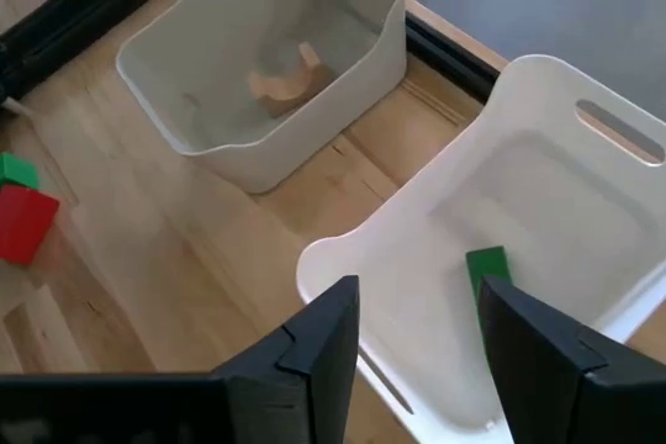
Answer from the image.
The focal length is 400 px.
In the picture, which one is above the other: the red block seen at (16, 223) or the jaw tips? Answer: In the picture, the red block seen at (16, 223) is above the jaw tips.
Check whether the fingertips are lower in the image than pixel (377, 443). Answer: No.
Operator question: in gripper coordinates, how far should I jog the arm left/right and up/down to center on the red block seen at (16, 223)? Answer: Go 0.319 m left and 0.061 m down.
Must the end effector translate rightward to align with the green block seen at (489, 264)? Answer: Yes
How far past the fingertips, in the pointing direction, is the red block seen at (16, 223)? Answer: Still 0.213 m.
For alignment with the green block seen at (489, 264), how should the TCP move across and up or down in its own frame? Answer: Move 0.056 m right and 0.060 m down.
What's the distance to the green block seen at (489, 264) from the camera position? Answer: Approximately 0.259 m.
